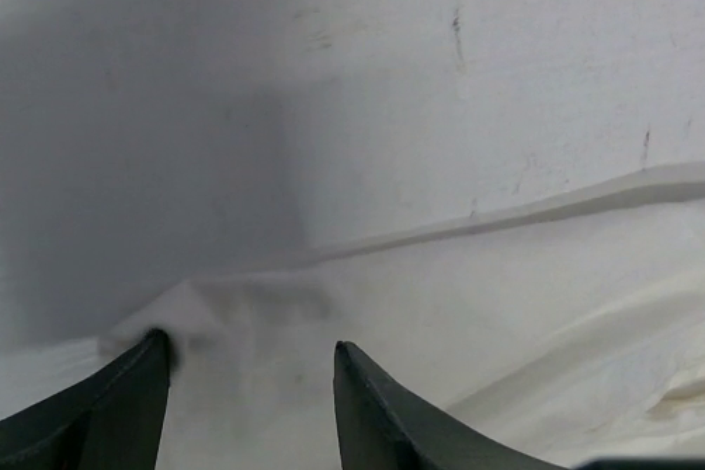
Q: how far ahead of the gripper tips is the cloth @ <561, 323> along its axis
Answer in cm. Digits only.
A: 4.0
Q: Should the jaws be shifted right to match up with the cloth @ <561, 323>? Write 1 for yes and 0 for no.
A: 1
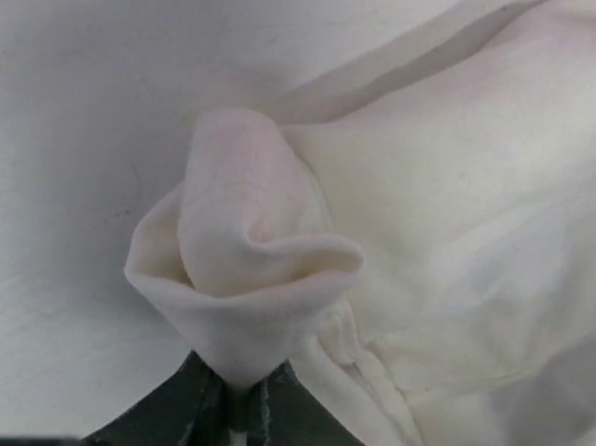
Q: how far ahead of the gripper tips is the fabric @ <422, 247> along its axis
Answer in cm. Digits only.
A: 1.2
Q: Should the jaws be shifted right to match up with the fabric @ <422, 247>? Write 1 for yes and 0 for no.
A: 1
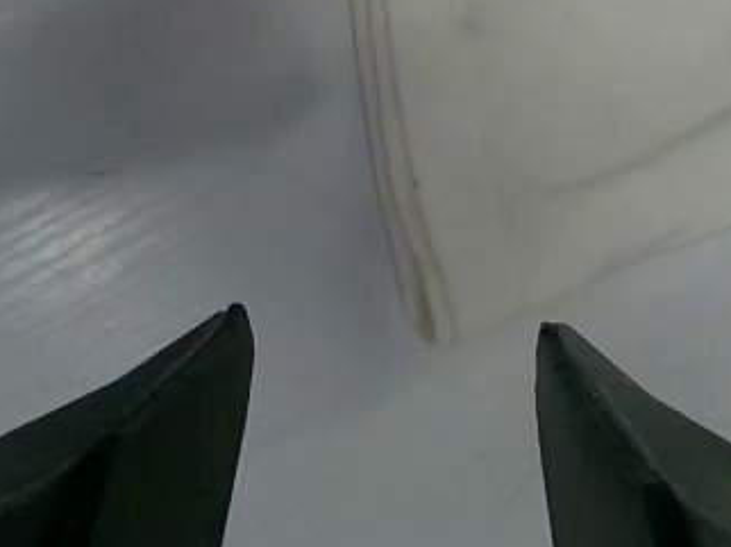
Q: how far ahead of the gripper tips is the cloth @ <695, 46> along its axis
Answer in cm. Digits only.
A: 12.5
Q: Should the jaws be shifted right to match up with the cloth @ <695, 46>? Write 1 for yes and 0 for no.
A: 1
